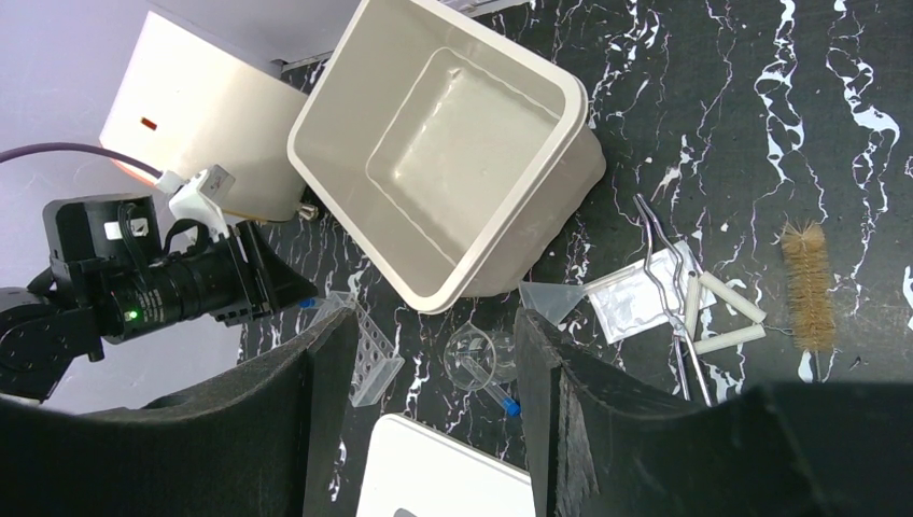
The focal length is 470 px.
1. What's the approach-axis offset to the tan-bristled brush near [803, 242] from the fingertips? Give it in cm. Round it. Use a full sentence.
Along the gripper's pointing direction, the tan-bristled brush lies ahead of the fingertips by 14 cm.
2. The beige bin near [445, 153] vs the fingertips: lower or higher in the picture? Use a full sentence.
In the picture, the beige bin near [445, 153] appears higher than the fingertips.
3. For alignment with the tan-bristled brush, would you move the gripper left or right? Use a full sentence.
Compared with the jaws, the tan-bristled brush is off to the right.
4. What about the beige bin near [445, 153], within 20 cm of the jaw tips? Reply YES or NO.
NO.
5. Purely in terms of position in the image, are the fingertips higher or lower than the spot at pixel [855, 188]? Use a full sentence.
The fingertips are lower in the image.
